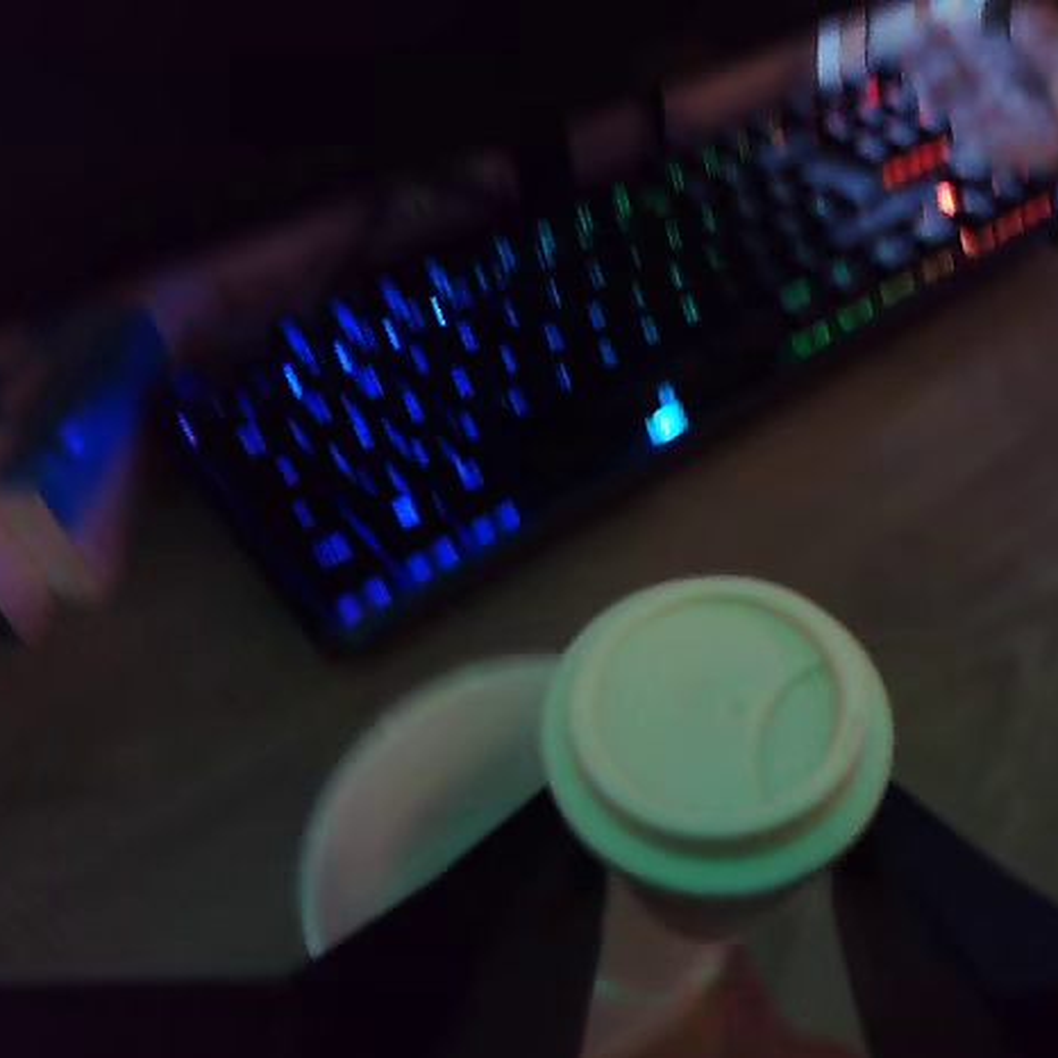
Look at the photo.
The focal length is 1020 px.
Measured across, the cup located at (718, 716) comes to 3 cm.
